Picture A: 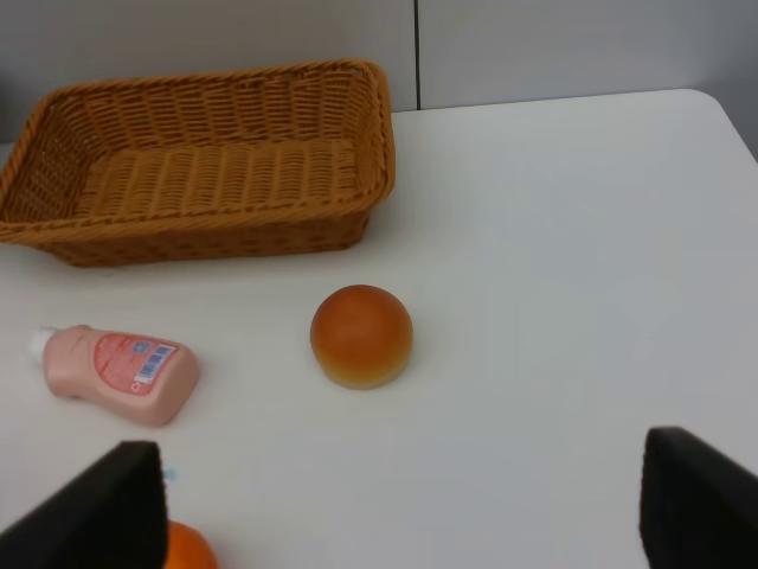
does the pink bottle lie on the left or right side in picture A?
left
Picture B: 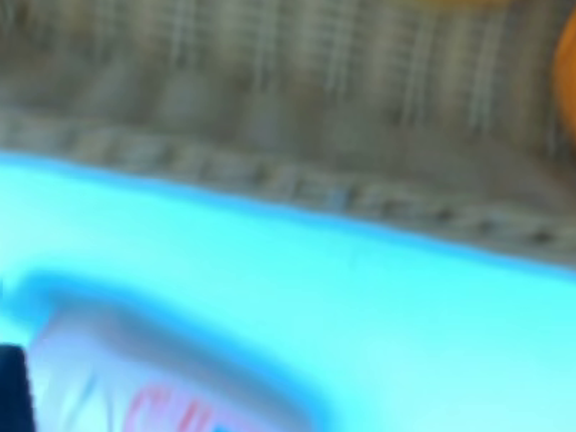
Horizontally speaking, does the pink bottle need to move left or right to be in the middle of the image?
right
